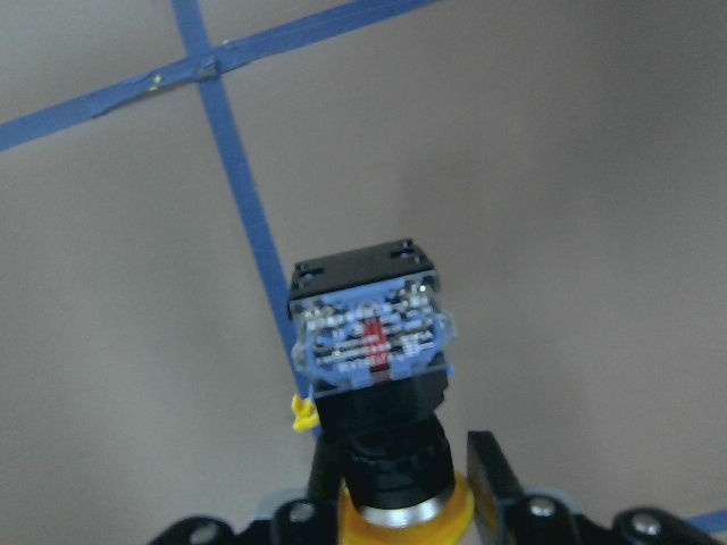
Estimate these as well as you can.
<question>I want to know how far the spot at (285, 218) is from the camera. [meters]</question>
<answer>0.212 m</answer>
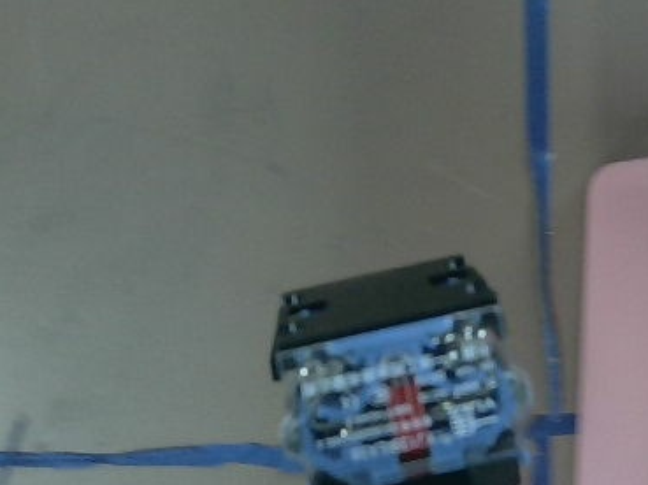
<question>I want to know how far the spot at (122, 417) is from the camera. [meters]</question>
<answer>0.338 m</answer>
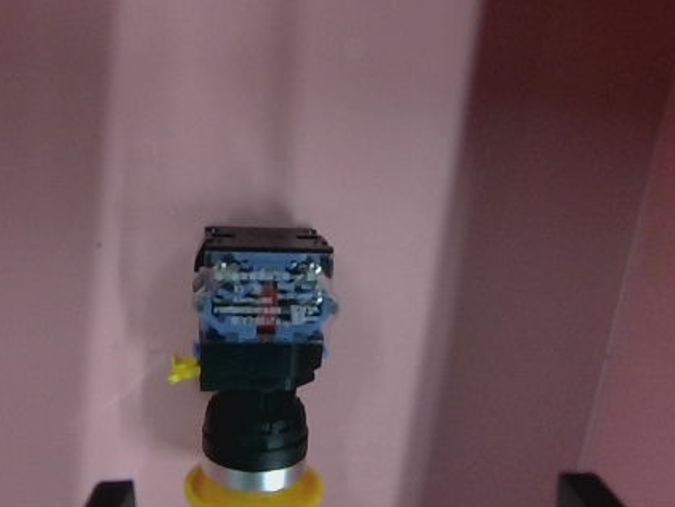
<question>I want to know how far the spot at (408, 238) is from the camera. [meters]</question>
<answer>0.221 m</answer>
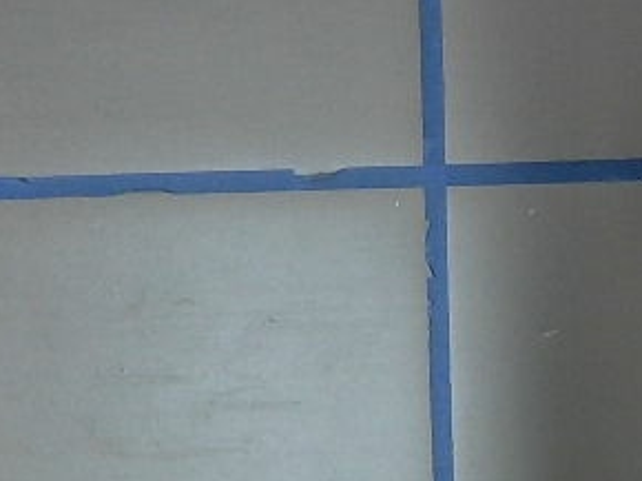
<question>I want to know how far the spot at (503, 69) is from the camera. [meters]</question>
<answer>0.459 m</answer>
